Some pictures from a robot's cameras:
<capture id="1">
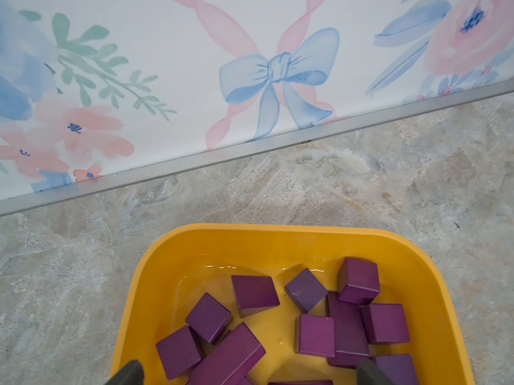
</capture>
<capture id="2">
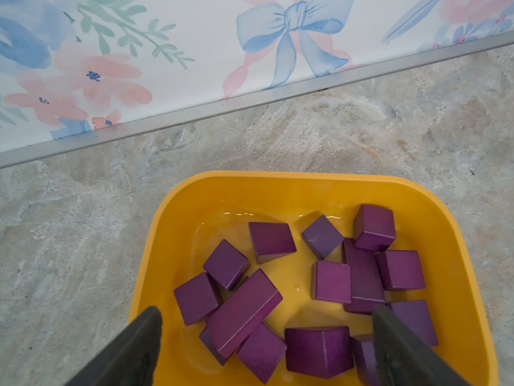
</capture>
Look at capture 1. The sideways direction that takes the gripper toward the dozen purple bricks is right.
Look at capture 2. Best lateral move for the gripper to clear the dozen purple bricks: left.
